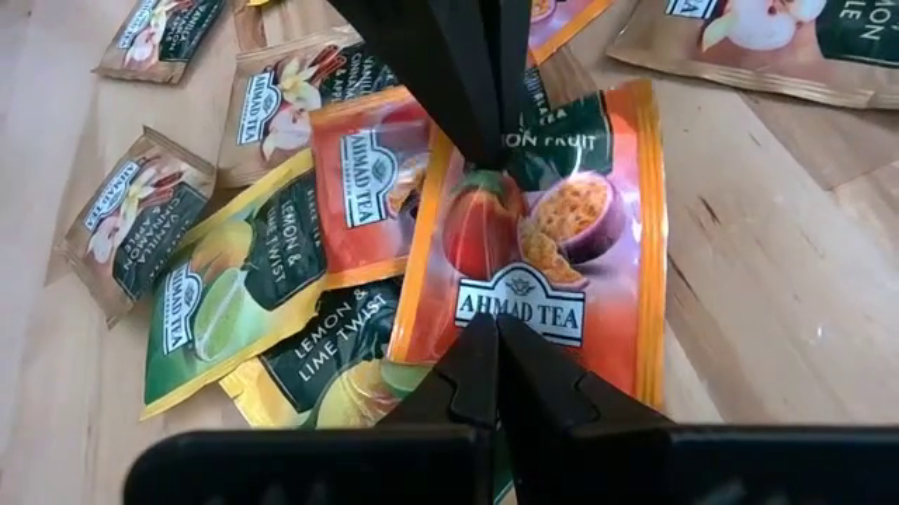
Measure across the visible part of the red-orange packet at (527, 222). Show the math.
Real span ≈ 6.2 cm
Edges: (420, 204), (665, 245)
Span in the image = sqrt((665 - 420)^2 + (245 - 204)^2) = 248 px
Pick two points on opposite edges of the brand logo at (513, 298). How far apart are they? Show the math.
Real span ≈ 3.0 cm
Edges: (460, 289), (583, 310)
Span in the image = sqrt((583 - 460)^2 + (310 - 289)^2) = 125 px
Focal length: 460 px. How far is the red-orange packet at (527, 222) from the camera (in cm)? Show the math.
Depth = focal length * real span / span in the image = 460 * 6.2 / 248 = 11.5 cm
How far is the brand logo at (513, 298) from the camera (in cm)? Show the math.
Depth = focal length * real span / span in the image = 460 * 3.0 / 125 = 11.0 cm
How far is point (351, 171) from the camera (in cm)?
13.9
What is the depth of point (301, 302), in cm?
12.8
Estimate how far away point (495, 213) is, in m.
0.11
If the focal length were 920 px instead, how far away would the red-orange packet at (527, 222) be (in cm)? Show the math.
Depth = focal length * real span / span in the image = 920 * 6.2 / 248 = 23.0 cm
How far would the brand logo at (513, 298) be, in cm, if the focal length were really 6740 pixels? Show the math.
Depth = focal length * real span / span in the image = 6740 * 3.0 / 125 = 161.8 cm
